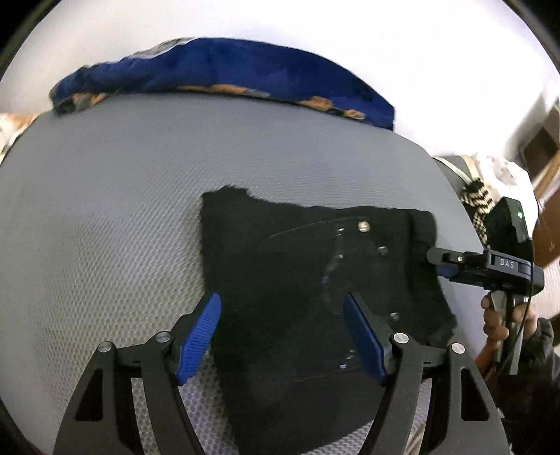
* **distance from pixel (438, 300) to pixel (270, 181) (millimetres):** 245
* **camera depth of pixel (195, 230) (millimetres):** 191
* **depth reading for pixel (175, 126) (millimetres):** 257
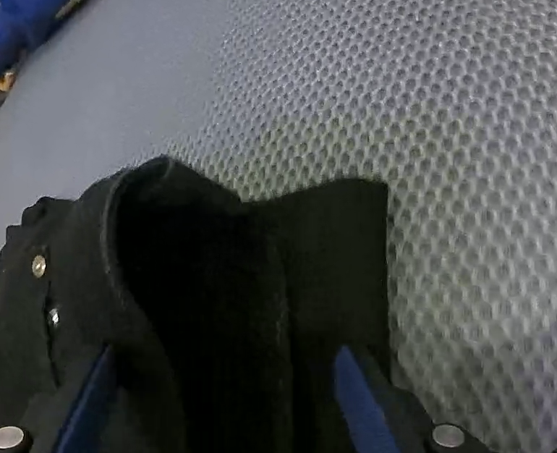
* **distance from pixel (413, 326) to pixel (252, 39) (millimetres):** 161
* **camera depth of pixel (252, 39) (millimetres):** 215
* **depth reading for pixel (417, 322) (millimetres):** 129
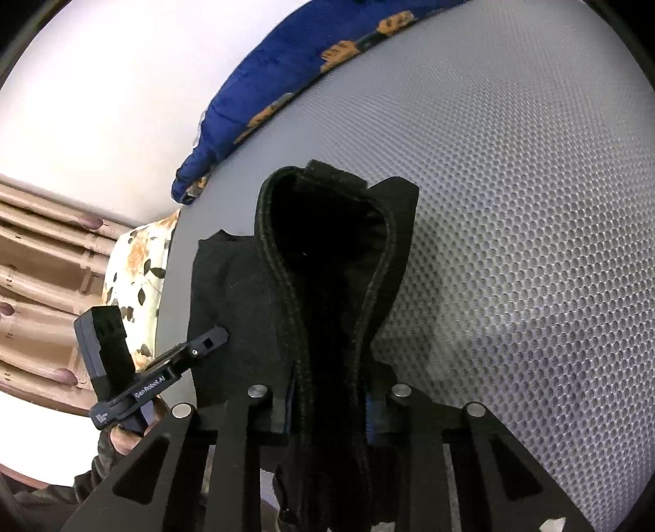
* **distance from pixel (159, 191) to pixel (394, 349) (millimetres):** 951
* **camera depth of pixel (512, 359) (millimetres):** 99
* **depth reading for pixel (394, 349) (millimetres):** 147
